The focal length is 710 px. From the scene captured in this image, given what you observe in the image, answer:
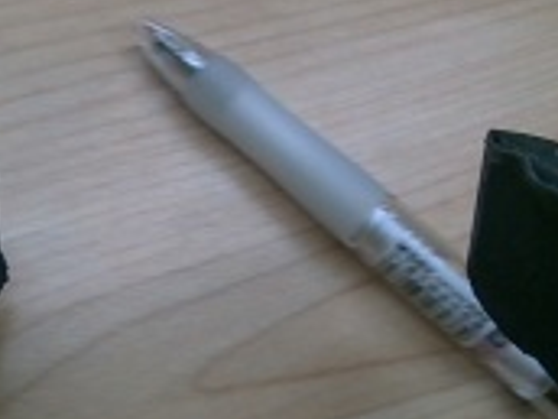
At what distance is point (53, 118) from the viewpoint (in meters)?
0.120

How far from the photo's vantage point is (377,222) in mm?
122

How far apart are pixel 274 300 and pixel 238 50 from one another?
50mm

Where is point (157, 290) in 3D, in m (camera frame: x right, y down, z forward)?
(-0.020, 0.013, 0.115)

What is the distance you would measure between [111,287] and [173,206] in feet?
0.059

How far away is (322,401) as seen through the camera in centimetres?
11.7

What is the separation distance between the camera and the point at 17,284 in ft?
0.355

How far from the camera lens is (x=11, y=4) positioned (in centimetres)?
12.7

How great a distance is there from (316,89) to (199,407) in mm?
65

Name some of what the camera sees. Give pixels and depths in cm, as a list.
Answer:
- pen [290,141]: 12.4 cm

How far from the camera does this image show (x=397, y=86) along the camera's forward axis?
146 millimetres

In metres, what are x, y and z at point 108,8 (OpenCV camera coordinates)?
(-0.033, -0.039, 0.133)

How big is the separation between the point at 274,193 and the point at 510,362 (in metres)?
0.047

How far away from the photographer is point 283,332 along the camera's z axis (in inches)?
4.69

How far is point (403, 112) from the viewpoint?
144 mm

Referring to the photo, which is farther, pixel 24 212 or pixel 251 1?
pixel 251 1

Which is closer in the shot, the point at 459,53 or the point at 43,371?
the point at 43,371
